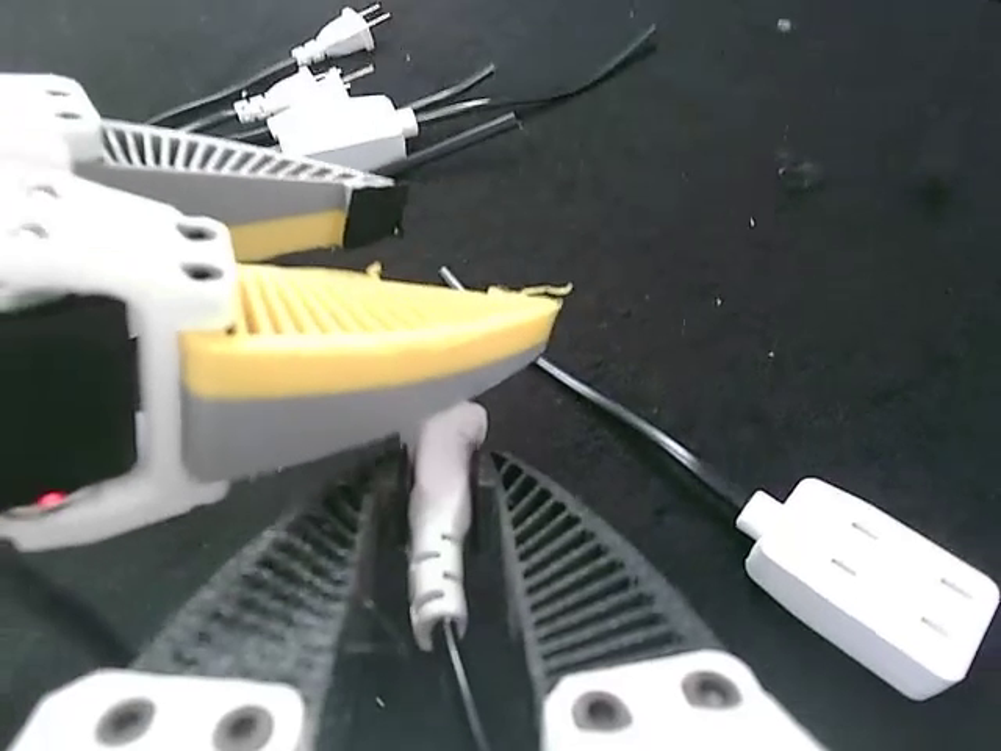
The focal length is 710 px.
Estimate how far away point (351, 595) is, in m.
0.09
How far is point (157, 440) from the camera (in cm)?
9.1
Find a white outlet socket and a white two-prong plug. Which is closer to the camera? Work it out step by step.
White outlet socket: pixel (868, 584), depth ≈ 16.3 cm
White two-prong plug: pixel (440, 534), depth ≈ 11.5 cm
Compare the depths: 11.5 < 16.3
Closer to the camera: white two-prong plug
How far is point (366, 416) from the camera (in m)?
0.10
